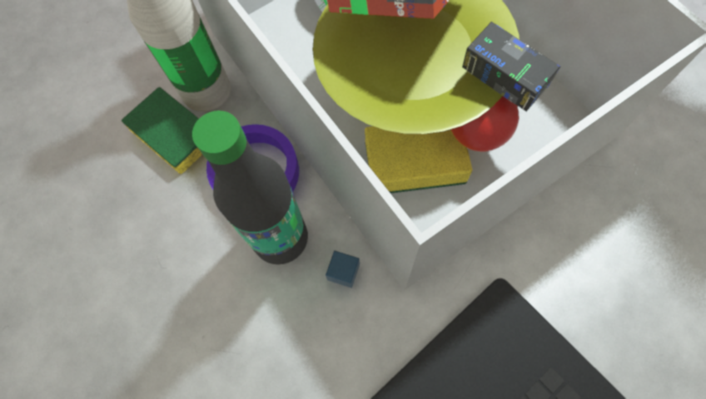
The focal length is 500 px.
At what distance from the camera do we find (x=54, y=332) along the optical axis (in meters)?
0.499

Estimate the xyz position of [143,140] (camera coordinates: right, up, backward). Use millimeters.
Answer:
(-231, 65, -547)

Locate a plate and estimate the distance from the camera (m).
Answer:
[407, 66], 0.489 m

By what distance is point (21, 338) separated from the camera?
0.497 metres

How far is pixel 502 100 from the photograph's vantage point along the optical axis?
461 mm

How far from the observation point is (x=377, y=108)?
465mm

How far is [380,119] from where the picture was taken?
45.8 centimetres

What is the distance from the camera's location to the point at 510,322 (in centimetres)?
47.5

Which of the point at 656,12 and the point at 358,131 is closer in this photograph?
the point at 656,12

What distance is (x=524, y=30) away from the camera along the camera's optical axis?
0.579 meters

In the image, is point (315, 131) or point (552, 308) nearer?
point (315, 131)

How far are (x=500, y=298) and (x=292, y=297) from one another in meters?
0.206

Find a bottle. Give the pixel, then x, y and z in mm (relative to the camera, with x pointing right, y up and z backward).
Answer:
[251,190], at (-74, 6, -361)

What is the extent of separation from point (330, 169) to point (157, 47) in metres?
0.204

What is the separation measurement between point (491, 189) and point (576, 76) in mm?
277

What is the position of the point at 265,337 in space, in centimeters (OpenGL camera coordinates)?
(-8.7, -13.7, -48.9)

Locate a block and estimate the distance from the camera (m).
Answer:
(342, 268), 0.484 m

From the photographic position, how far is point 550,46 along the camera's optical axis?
1.829 feet

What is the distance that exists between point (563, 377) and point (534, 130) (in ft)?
0.862

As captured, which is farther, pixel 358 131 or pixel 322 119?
pixel 358 131

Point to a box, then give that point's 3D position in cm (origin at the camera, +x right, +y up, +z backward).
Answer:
(509, 66), at (13.6, 11.5, -42.8)
